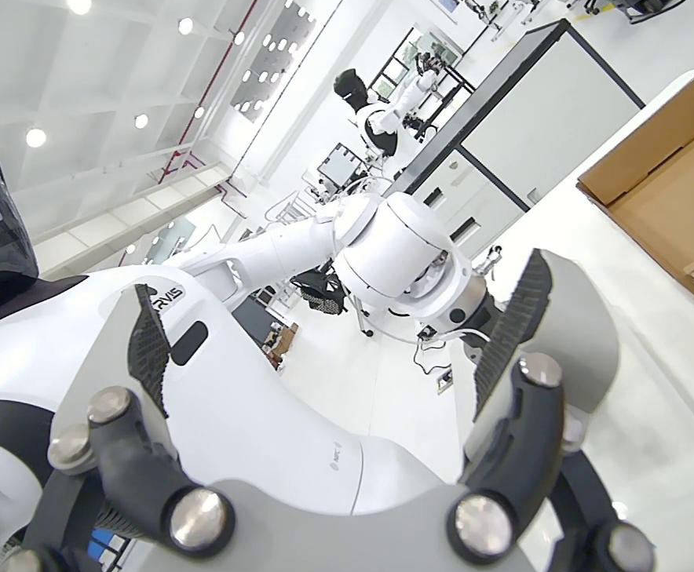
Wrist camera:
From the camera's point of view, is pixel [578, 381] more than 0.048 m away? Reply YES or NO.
YES

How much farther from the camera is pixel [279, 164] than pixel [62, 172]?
around 1.49 m

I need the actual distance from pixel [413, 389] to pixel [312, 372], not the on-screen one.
around 1.87 m

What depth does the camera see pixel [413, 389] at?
around 2.28 m

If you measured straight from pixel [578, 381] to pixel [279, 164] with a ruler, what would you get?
around 6.16 m

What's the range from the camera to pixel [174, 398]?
around 0.38 m

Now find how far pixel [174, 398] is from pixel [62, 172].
around 5.31 m

